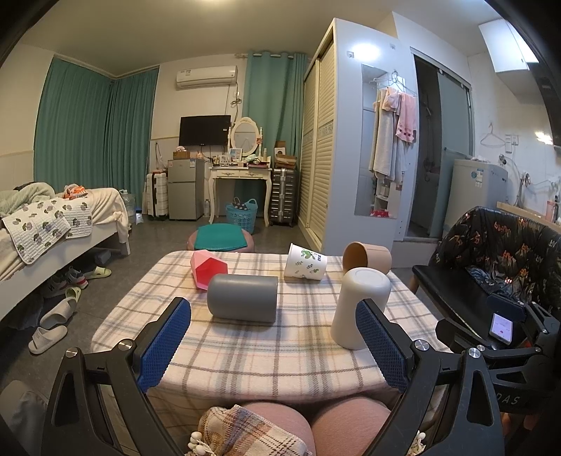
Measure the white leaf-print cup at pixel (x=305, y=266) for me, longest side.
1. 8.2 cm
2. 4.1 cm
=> 1. 8.2 cm
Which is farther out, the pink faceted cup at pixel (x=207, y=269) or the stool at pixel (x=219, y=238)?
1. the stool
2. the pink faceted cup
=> 1. the stool
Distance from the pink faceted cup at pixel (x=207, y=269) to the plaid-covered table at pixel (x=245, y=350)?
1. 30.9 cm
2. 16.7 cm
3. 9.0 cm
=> 2. 16.7 cm
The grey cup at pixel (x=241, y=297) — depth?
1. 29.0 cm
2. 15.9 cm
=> 1. 29.0 cm
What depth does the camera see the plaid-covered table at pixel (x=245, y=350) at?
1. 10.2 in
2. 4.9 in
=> 1. 10.2 in
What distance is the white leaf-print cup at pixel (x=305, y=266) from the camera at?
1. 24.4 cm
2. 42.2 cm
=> 2. 42.2 cm
